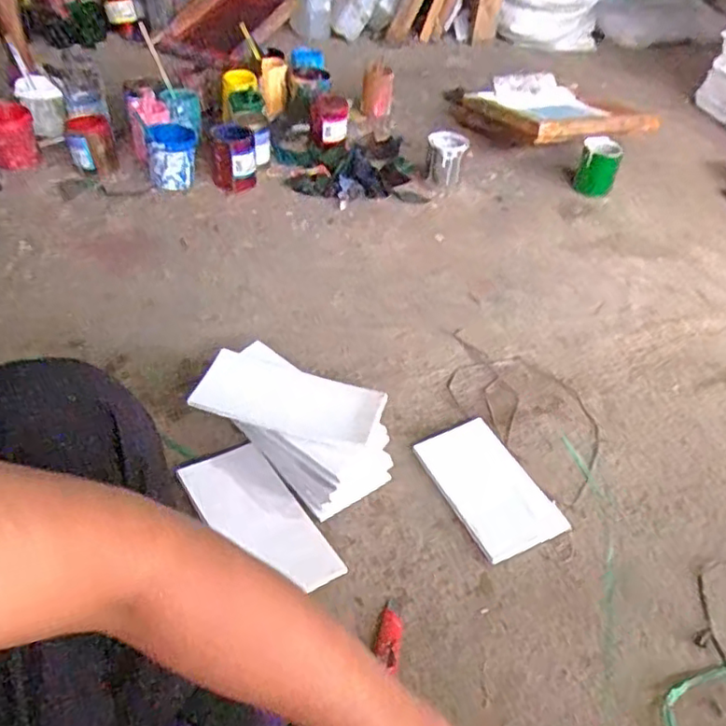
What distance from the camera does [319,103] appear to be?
1.69 meters

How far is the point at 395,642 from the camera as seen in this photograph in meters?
0.81

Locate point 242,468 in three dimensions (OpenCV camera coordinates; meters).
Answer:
(-0.186, 0.163, 0.951)

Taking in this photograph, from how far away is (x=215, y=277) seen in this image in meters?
1.38

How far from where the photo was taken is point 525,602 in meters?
0.84

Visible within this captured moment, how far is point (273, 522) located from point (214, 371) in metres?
0.24

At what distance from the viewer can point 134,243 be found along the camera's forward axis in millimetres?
1369

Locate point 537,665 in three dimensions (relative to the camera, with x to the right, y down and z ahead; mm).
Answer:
(222, 386, 787)

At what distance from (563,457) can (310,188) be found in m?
0.92

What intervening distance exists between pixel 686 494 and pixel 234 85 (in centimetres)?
138.1

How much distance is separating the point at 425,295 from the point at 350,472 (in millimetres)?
548

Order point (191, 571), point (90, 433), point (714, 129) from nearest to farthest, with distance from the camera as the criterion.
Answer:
point (191, 571), point (90, 433), point (714, 129)

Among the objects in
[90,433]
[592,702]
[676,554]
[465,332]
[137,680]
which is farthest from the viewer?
[465,332]

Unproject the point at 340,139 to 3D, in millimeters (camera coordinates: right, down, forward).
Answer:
(-61, -598, 1654)

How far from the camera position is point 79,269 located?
4.347 feet

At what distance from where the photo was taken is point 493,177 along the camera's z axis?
5.275ft

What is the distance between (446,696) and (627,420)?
57.0cm

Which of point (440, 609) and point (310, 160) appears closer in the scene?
point (440, 609)

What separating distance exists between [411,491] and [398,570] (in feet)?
0.46

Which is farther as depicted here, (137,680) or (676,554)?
(676,554)

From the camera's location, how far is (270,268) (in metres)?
1.37

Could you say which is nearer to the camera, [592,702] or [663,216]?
[592,702]

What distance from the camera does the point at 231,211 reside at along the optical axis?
147.4 cm
